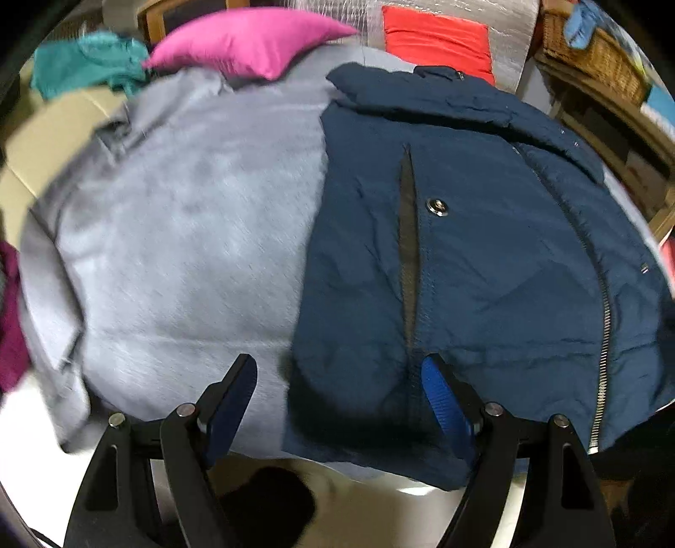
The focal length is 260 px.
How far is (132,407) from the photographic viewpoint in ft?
0.375

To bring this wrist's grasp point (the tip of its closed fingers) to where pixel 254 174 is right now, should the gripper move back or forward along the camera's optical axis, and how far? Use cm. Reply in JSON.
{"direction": "forward", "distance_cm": 6.3}

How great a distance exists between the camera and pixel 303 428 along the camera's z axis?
109mm

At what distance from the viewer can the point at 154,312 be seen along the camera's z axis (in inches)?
5.53

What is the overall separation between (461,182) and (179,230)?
0.214m

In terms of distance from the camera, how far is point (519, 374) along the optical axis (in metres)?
0.100

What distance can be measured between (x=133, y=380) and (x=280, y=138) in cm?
24.9

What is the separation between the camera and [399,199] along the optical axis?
149mm

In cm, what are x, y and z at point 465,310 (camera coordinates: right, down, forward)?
(6.2, 1.1, 11.4)

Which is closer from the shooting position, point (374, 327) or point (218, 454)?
point (218, 454)

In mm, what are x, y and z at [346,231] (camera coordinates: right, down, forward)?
(5, -31, 138)

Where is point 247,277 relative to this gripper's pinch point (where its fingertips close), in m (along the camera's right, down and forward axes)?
(-0.053, -0.042, 0.019)

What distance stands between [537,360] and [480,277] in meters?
0.055

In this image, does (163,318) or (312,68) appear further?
(312,68)

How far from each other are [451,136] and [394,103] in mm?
74

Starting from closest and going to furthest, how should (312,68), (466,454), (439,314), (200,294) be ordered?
1. (466,454)
2. (439,314)
3. (200,294)
4. (312,68)

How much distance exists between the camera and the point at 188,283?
0.489 feet

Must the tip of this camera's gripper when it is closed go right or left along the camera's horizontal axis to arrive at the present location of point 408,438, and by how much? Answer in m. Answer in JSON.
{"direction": "right", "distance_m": 0.032}

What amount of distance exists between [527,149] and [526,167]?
5.7 cm

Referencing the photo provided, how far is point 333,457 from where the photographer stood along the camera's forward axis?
0.102 meters

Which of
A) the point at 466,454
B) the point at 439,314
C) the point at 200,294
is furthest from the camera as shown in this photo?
the point at 200,294

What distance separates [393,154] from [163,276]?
19.4cm

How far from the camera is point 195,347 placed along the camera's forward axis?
5.17 inches

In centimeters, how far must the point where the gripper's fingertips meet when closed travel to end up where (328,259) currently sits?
5.0

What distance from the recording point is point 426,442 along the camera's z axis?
0.097m

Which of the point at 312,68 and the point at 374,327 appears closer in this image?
the point at 374,327

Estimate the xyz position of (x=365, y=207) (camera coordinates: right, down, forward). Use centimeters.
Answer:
(1.7, -4.8, 14.6)
